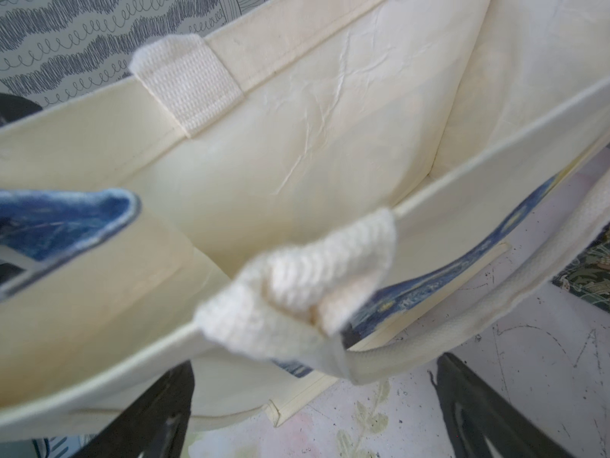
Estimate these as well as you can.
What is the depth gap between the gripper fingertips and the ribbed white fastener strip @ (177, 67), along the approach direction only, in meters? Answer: 0.064m
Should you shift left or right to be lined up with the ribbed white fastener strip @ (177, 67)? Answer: left
